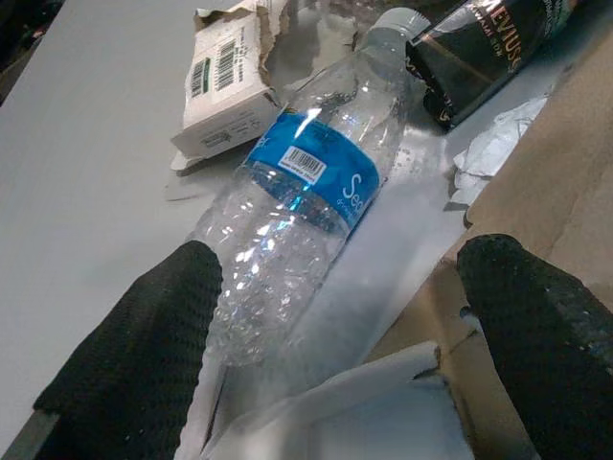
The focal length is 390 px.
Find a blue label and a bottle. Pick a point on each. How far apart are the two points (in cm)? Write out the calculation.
Blue label: pixel (299, 146), depth ~ 13.0 cm
Bottle: pixel (280, 222), depth ~ 13.0 cm
Offset in the image plane ~ 2.6 cm
Depth offset = 13.0 - 13.0 = 0.0 cm
Distance = sqrt(offset in the image plane**2 + depth offset**2) = sqrt(2.6**2 + 0.0**2) = 2.6 cm
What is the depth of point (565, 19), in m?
0.148
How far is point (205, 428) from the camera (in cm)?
15.0
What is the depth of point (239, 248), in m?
0.127
